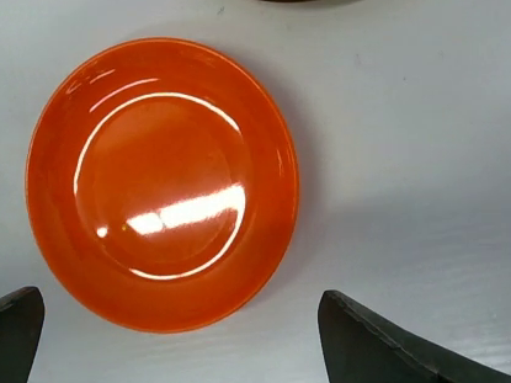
- Which side edge, right or left, could the bright orange round plate at (163, 171) reach with the shorter sideways trip?
= left
- Which side of the frame should the arm head for if it wants to avoid the bright orange round plate at (163, 171): right or left?
= right
